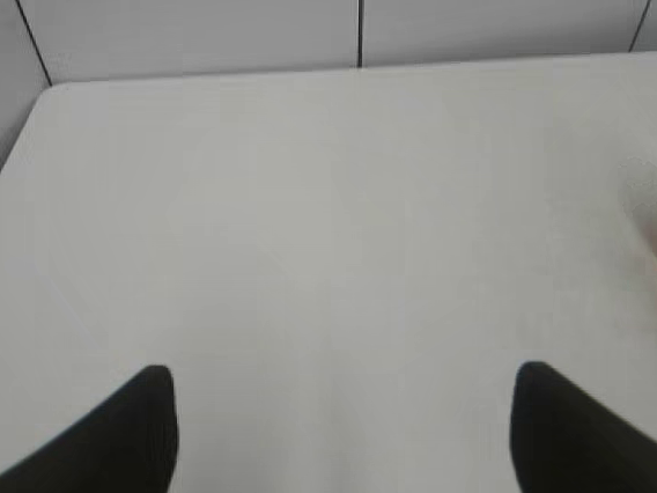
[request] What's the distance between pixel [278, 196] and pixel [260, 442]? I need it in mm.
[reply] 254 millimetres
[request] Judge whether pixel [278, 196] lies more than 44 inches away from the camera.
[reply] nope
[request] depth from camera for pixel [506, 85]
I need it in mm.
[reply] 696 millimetres
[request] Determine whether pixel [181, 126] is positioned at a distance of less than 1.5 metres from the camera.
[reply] yep
